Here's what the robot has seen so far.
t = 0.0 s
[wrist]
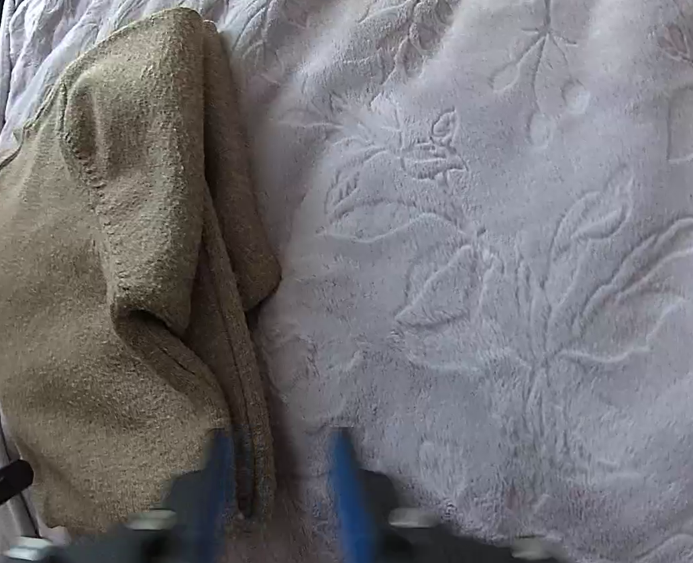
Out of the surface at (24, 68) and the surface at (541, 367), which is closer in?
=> The surface at (541, 367).
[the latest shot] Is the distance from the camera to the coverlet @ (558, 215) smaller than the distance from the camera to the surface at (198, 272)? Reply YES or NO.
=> YES.
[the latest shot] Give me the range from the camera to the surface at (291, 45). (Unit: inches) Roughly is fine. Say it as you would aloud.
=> Seven inches.
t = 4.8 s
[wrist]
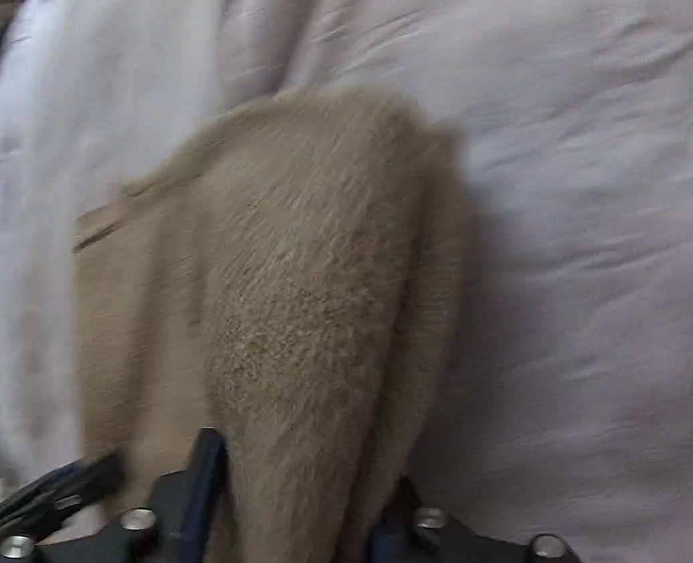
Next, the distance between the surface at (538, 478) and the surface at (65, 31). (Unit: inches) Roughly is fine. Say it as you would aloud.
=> Twenty-five inches.
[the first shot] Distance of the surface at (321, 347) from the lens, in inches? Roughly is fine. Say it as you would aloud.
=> Five inches.
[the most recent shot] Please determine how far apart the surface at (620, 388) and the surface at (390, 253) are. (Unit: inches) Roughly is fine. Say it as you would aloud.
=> Three inches.
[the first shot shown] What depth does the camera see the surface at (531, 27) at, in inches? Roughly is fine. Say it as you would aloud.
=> Five inches.
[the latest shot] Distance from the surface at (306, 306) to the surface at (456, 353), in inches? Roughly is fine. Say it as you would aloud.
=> Two inches.
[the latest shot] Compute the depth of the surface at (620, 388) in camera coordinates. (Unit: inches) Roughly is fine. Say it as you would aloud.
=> Four inches.
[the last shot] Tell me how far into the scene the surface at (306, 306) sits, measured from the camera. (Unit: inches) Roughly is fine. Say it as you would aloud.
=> Three inches.
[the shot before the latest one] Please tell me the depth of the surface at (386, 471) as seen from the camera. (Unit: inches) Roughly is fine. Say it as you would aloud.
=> Five inches.
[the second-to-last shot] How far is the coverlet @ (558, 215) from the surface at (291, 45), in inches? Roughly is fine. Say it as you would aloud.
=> Five inches.
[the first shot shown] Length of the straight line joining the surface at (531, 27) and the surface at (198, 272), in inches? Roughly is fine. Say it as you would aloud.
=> Six inches.
